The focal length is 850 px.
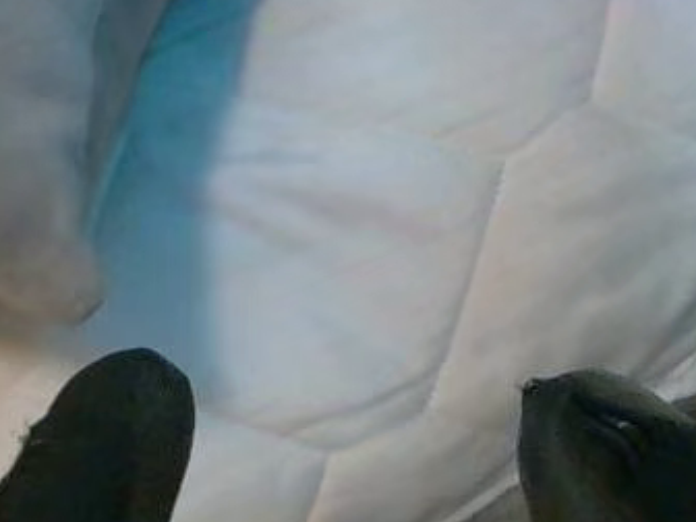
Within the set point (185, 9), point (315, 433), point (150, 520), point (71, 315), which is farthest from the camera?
point (185, 9)

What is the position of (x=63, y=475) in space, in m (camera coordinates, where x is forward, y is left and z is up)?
(0.072, 0.025, -0.019)

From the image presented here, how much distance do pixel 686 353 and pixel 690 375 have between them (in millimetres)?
13

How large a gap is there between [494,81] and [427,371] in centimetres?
9.6

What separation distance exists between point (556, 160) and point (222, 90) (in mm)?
110

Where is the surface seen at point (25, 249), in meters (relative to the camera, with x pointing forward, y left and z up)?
(0.165, 0.065, 0.002)

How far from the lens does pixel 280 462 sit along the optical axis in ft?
0.84

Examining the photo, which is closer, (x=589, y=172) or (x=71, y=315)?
(x=71, y=315)

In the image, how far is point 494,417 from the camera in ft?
0.91

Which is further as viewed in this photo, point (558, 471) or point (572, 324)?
point (572, 324)

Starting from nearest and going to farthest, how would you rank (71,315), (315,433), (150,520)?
1. (150,520)
2. (71,315)
3. (315,433)

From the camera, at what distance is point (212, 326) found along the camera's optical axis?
25.8 centimetres

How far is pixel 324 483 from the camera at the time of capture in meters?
0.26

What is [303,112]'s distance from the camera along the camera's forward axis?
276mm

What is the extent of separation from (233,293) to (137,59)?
0.08 metres

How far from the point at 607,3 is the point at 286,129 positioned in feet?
0.37

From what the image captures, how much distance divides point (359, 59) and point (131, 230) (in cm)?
9.3

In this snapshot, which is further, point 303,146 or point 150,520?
point 303,146

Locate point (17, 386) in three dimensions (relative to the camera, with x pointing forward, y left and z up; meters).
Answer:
(0.249, 0.101, -0.038)

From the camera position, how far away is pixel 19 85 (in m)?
0.17

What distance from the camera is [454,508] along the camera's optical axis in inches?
11.54

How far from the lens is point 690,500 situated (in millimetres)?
71

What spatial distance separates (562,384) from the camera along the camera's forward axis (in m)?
0.10
